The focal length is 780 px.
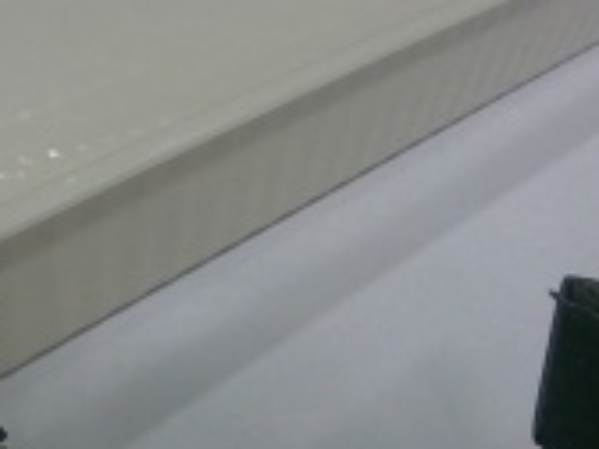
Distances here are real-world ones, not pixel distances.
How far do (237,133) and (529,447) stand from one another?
0.241 ft

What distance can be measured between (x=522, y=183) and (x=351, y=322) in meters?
0.06

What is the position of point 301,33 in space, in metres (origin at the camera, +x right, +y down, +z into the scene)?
(0.000, -0.048, 0.205)

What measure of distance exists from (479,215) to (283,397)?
6.6 cm

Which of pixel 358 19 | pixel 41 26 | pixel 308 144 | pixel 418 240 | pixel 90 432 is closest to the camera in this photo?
pixel 90 432

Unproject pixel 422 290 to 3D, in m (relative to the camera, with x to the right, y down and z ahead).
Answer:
(0.024, 0.013, 0.157)

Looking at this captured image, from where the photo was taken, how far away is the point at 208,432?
0.411ft

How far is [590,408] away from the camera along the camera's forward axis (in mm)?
92

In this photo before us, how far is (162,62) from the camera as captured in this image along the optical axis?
7.36 inches

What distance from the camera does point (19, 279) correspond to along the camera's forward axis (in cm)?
10.8

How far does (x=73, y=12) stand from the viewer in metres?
0.20

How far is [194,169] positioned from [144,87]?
0.07 metres

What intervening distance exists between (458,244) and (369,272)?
2.2 centimetres

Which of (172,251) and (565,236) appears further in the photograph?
(565,236)

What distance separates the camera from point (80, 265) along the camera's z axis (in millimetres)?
118

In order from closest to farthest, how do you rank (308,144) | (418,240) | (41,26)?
(308,144) < (418,240) < (41,26)

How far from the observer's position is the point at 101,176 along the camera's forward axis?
10.5 centimetres

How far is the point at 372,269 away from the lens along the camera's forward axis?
0.519 ft

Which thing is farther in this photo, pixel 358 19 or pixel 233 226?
pixel 358 19

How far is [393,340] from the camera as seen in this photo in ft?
0.48

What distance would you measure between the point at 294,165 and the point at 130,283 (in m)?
0.04

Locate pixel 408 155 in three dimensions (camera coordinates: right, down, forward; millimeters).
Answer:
(24, -16, 185)

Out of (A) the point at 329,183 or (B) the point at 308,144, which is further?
(A) the point at 329,183
